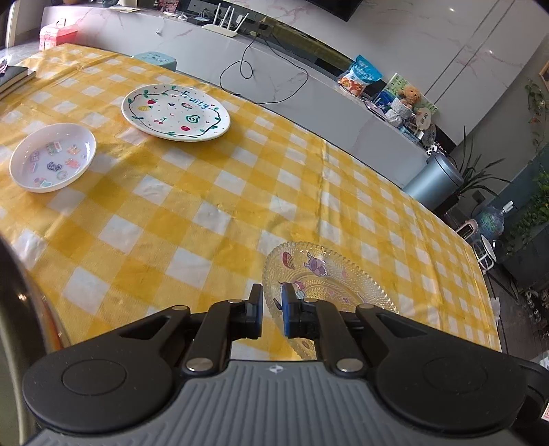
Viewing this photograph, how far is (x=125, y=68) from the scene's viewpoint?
0.32 m

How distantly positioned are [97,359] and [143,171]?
0.21 meters

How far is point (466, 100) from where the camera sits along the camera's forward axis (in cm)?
123.5

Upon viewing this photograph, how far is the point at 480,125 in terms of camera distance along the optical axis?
51.70 inches

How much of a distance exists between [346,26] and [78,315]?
5.544ft

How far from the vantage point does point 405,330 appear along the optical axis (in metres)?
0.08

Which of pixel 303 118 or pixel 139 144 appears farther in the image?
pixel 303 118

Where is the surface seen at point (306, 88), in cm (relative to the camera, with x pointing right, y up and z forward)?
(17.2, 77.2, 124.4)

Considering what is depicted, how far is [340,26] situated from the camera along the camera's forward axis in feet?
3.68

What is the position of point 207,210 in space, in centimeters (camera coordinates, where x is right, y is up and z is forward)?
(-6.3, 1.8, 23.0)

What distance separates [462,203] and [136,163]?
2.44 m

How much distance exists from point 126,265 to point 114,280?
0.01 m

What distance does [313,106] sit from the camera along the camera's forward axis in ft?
4.31

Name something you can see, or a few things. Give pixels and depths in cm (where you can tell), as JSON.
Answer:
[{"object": "grey cabinet", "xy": [275, 82], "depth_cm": 124.2}, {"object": "grey bin", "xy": [434, 178], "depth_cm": 128.3}, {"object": "clear glass plate", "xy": [326, 278]}, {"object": "yellow checked tablecloth", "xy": [206, 192], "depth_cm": 24.2}, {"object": "small white bowl", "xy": [53, 157]}, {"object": "pink box", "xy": [57, 34]}]

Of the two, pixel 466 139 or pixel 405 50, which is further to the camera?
pixel 466 139

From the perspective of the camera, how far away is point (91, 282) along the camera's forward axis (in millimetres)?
143

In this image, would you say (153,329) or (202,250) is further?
(202,250)

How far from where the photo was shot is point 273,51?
3.857ft
